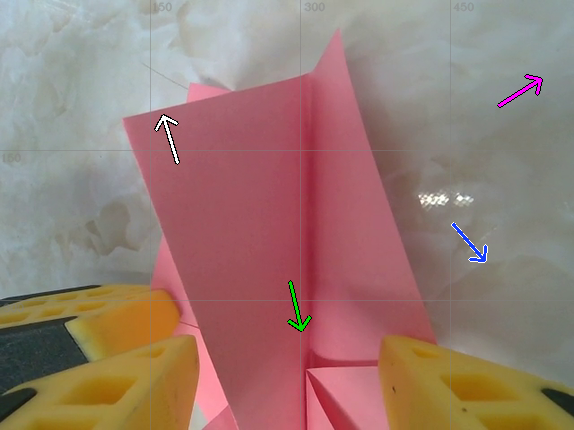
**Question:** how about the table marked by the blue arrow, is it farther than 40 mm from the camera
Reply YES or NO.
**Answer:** YES.

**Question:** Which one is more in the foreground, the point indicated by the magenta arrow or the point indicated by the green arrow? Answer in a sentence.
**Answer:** The point indicated by the magenta arrow is in front.

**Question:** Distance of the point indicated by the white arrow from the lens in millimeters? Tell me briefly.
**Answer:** Estimated at 90 mm.

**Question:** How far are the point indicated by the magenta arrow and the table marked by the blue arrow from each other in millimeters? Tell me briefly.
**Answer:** About 50 mm.

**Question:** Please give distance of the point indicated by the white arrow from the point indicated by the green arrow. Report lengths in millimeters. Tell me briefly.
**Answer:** Roughly 82 mm in a straight line.

